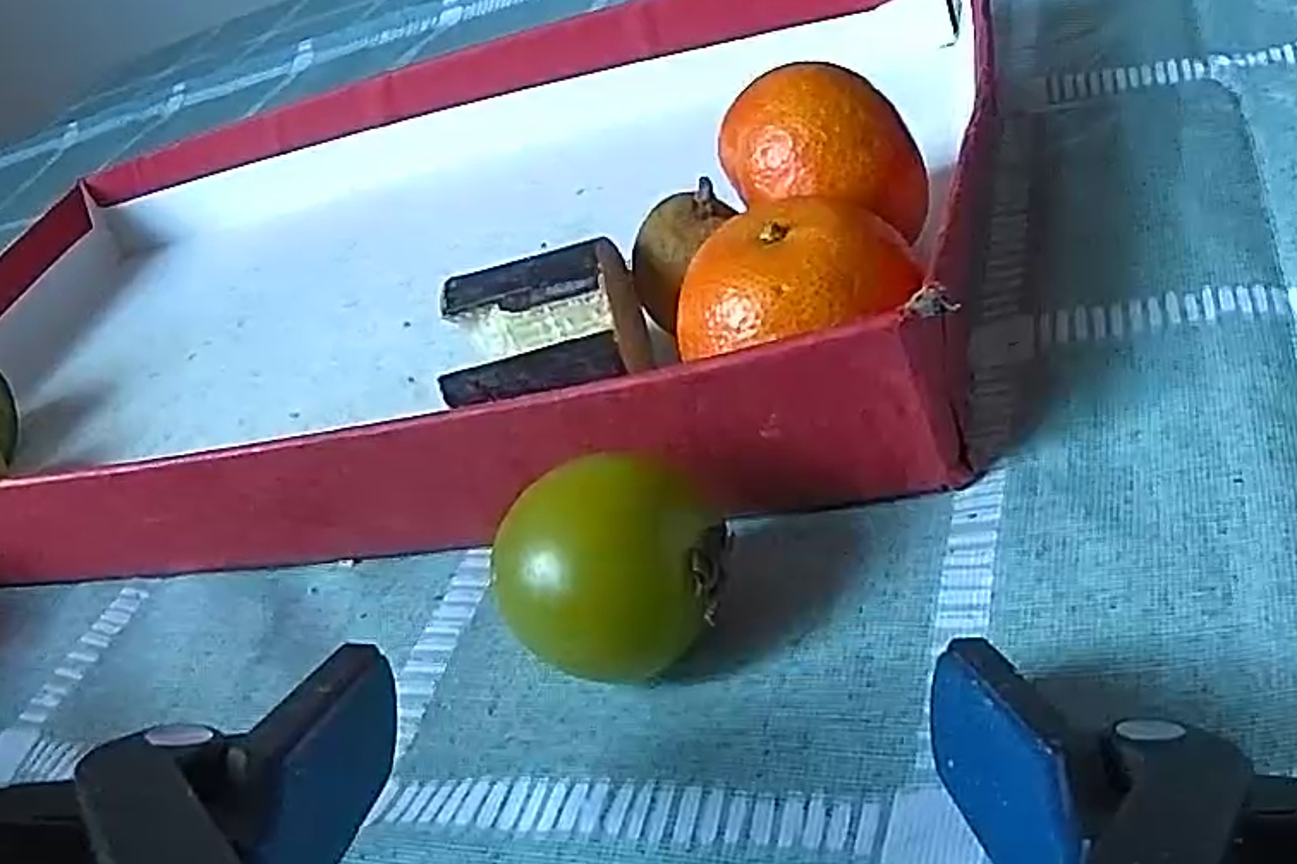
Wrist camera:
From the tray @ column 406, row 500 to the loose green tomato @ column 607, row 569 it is 6.2 centimetres.
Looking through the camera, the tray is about 22.6 centimetres away.
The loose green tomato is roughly 3.3 centimetres across.
